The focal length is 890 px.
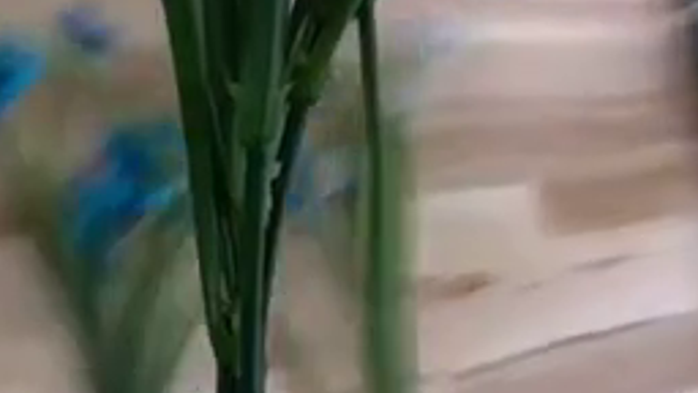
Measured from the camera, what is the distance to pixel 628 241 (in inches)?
21.88

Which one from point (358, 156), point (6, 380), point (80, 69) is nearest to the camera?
point (6, 380)

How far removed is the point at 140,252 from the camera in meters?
0.35

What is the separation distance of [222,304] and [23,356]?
0.26 m

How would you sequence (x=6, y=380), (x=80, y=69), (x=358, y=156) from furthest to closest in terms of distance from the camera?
(x=358, y=156) > (x=80, y=69) > (x=6, y=380)

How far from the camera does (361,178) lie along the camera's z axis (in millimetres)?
451

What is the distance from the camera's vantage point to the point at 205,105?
0.10m

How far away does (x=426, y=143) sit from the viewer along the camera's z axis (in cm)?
49.1

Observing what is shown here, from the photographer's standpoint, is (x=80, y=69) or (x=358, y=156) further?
(x=358, y=156)

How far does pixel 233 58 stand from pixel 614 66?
1.782 ft

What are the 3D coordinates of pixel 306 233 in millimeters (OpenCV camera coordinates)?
(-21, 18, 424)

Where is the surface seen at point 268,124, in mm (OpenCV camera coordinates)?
(-9, -8, 97)

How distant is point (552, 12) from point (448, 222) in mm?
181

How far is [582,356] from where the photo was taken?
501mm

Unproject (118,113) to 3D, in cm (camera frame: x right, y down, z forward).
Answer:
(-10.3, -3.7, 38.7)

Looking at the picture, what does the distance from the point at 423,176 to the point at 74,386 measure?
22.4 centimetres

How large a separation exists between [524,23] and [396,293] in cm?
21.2

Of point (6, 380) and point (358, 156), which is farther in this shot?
point (358, 156)

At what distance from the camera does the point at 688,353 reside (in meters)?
0.55

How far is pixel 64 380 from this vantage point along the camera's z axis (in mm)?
330

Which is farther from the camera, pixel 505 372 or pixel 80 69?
pixel 505 372

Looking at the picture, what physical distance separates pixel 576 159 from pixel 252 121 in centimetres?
47.9

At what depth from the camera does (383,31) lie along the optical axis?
19.73 inches
